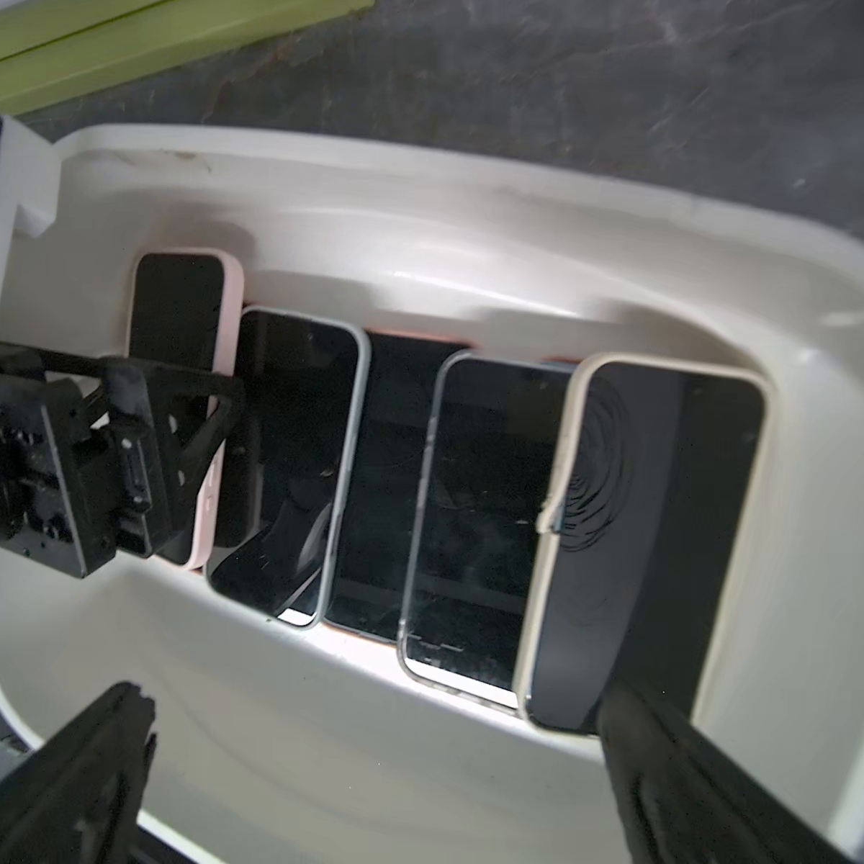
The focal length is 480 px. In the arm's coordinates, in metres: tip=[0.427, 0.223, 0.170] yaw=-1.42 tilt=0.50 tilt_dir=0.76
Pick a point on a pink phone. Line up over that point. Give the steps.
Pink phone: at (187, 283)
Where the gripper would land: (466, 532)
Gap right in the image: about -0.141 m
Gap up in the image: about 0.109 m
Image right, in the arm's axes = (cos(yaw), sin(yaw)) = (cos(-1.42), sin(-1.42)) = (0.150, -0.989)
Image up, in the arm's axes = (-sin(yaw), cos(yaw)) = (0.989, 0.150)
Move = gap right * image right + gap up * image up = -0.141 * (0.150, -0.989) + 0.109 * (0.989, 0.150) = (0.087, 0.156) m
New position = tip + move = (0.427, 0.223) + (0.087, 0.156) = (0.514, 0.379) m
Distance to move = sqrt(0.087^2 + 0.156^2) = 0.179 m
Lined up before the move (within 0.02 m)? 0.179 >= 0.02, so no
